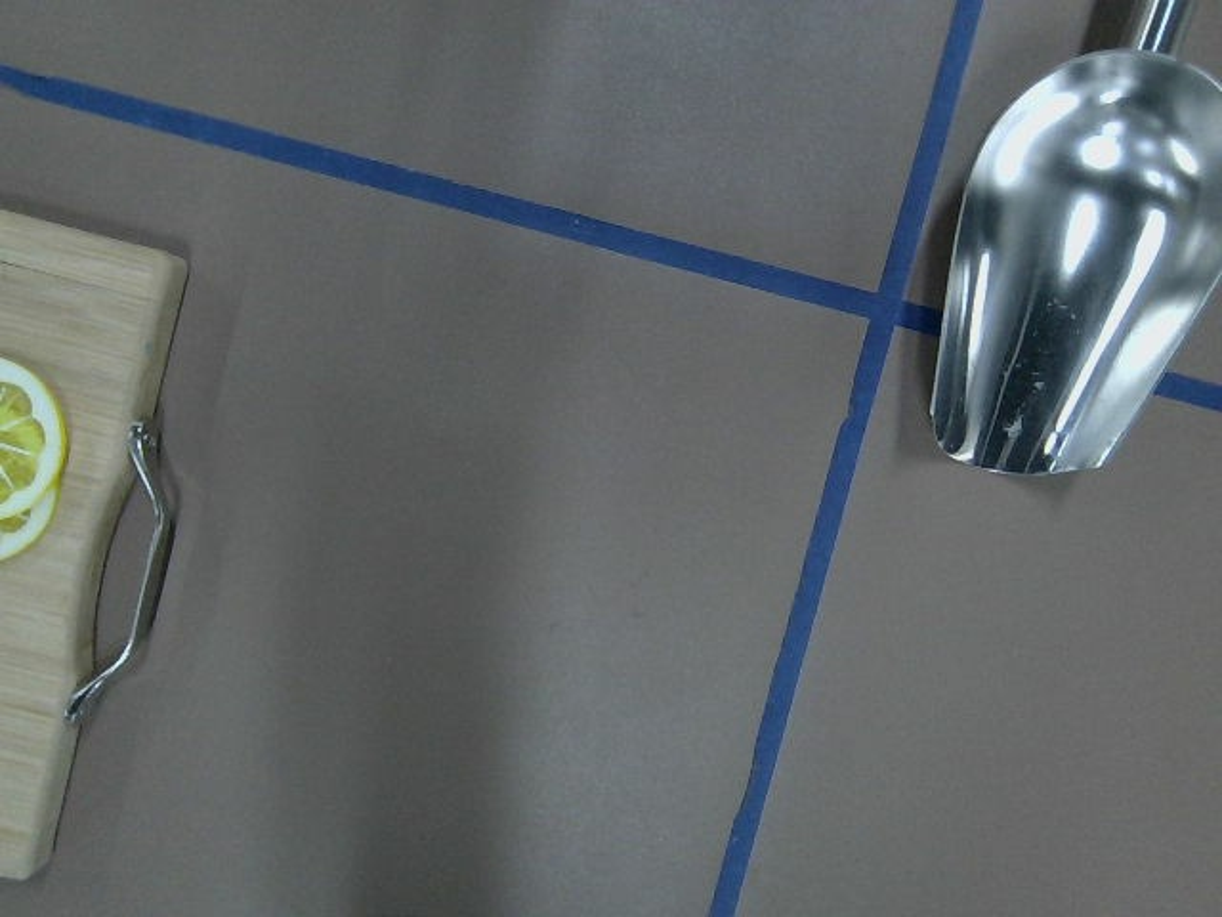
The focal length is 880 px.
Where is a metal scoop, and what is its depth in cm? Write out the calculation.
Pixel: (1072, 270)
Edge pixels: (1054, 472), (1120, 48)
Span in pixels = sqrt((1120 - 1054)^2 + (472 - 48)^2) = 429 px
Physical span ≈ 15.5 cm
Distance from the camera = focal length * physical span / span in pixels = 880 * 15.5 / 429 = 31.8 cm
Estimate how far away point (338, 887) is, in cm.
35.0
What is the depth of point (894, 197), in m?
0.343
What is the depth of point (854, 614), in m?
0.350
